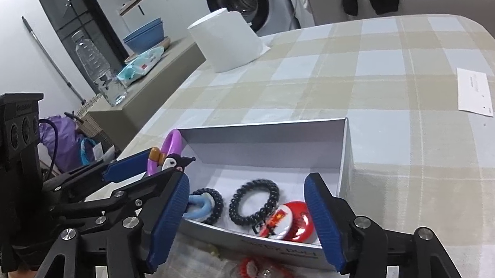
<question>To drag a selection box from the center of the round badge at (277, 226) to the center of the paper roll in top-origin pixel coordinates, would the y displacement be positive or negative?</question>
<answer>negative</answer>
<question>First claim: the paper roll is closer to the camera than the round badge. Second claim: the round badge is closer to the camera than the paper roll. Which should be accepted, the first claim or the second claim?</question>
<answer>the second claim</answer>
